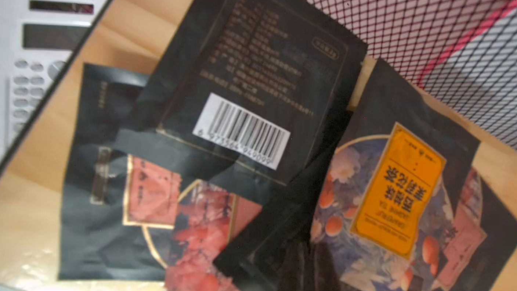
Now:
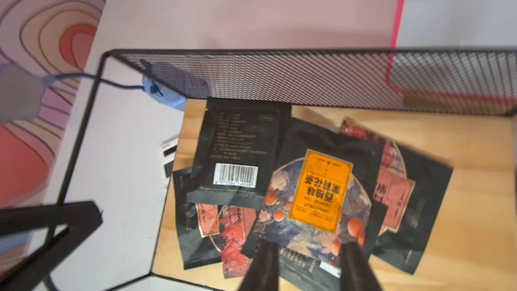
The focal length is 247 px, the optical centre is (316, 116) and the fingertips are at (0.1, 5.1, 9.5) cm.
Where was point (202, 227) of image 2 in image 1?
[131, 205]
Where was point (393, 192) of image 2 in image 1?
[460, 240]
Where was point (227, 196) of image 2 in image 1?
[214, 167]
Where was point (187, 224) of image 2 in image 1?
[94, 190]
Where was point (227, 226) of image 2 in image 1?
[194, 223]
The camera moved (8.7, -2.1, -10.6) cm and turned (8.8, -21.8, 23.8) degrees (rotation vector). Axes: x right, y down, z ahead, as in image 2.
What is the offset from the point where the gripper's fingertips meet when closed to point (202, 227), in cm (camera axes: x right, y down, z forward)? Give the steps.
Match in image 1: (131, 205)
Lens distortion: small
Without the rotation = (131, 205) rotated by (-8.8, 21.8, -23.8) degrees = (290, 278)
Parallax in x = 290 - 202 = 88 px
Pixels from centre = 290 - 316 = -26 px
Depth = (focal length * move right - pixels from centre * move ahead) / parallax = (247 * 8.7 - (-26) * (-10.6)) / 88 = (2148.9 - 275.6) / 88 = 1873.3 / 88 = 21.3 cm
Right of the camera ~ -9.8 cm
Down from the camera ~ 8.9 cm
Offset = (right, down, depth) - fingertips = (-9.8, 8.9, 21.3) - (0.1, 5.1, 9.5) = (-9.9, 3.8, 11.8) cm
Between the fingers? no
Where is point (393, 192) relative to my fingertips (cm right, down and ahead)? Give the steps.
Match in image 1: (460, 240)
Lens distortion: small
Without the rotation = (460, 240) rotated by (-8.8, 21.8, -23.8) degrees = (744, 227)
Parallax in x = 744 - 393 = 351 px
Pixels from centre = 744 - 316 = 428 px
Depth = (focal length * move right - pixels from centre * move ahead) / parallax = (247 * 8.7 - 428 * (-10.6)) / 351 = (2148.9 - (-4536.8)) / 351 = 6685.7 / 351 = 19.0 cm
Right of the camera ~ 5.9 cm
Down from the camera ~ 5.5 cm
Offset = (right, down, depth) - fingertips = (5.9, 5.5, 19.0) - (0.1, 5.1, 9.5) = (5.8, 0.4, 9.5) cm
Between the fingers? no
